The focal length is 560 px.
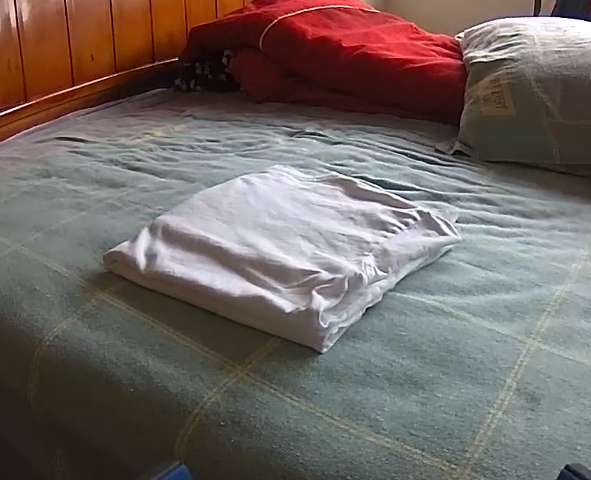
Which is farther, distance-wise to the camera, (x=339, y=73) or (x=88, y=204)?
(x=339, y=73)

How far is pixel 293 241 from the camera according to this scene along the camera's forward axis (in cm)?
49.4

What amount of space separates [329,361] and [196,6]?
4.136 ft

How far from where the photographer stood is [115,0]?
3.763ft

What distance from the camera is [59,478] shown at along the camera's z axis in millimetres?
415

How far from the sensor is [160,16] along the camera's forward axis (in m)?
1.280

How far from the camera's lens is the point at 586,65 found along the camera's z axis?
0.838m

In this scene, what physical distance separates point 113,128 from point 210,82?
0.344 metres

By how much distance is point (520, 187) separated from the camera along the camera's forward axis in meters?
0.715

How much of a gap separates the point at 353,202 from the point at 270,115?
511 mm

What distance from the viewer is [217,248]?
475 mm

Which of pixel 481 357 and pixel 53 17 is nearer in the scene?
pixel 481 357

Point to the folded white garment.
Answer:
[283,254]

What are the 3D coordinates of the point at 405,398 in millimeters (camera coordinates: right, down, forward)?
(69, 100, 341)

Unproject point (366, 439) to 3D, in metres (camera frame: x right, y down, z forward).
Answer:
(0.040, 0.116, 0.311)

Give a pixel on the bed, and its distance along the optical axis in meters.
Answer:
(531, 370), 0.358 meters

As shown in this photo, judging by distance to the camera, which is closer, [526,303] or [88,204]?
[526,303]

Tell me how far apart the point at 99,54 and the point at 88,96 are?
98 millimetres

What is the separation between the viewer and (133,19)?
121.0 cm
